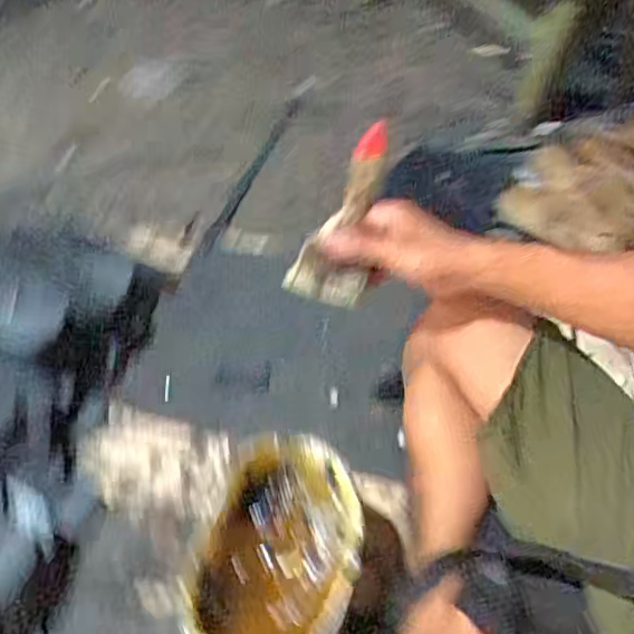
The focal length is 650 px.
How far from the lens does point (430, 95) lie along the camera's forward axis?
3.695 feet

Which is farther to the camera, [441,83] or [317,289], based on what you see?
[441,83]

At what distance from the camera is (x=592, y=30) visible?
100.2 centimetres

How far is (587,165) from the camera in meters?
0.96

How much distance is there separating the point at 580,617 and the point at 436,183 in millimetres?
701

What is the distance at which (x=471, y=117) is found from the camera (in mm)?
1193

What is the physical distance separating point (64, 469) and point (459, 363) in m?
0.42

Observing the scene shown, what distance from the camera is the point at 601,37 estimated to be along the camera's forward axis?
1010 mm

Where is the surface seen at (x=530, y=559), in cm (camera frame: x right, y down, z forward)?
(16.8, 19.1, 51.2)

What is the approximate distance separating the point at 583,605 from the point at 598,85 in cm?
86.1

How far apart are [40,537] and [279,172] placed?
625 mm

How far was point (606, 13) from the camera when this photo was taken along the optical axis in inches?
39.01

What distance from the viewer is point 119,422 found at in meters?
0.74

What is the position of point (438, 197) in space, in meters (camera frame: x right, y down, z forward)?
(0.191, -0.189, 1.024)

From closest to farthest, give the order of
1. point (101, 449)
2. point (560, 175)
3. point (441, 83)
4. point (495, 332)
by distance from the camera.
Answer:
point (495, 332), point (101, 449), point (560, 175), point (441, 83)

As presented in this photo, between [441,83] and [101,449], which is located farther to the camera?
[441,83]

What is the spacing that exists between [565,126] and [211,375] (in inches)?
27.82

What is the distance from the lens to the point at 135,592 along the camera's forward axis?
0.63 m

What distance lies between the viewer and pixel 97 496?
2.238 ft

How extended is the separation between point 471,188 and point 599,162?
0.19 meters

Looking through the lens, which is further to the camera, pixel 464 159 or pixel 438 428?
pixel 464 159

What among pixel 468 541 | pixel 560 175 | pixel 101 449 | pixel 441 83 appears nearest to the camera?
pixel 468 541

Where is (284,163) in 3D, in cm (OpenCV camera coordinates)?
(-5.1, -23.8, 100.7)
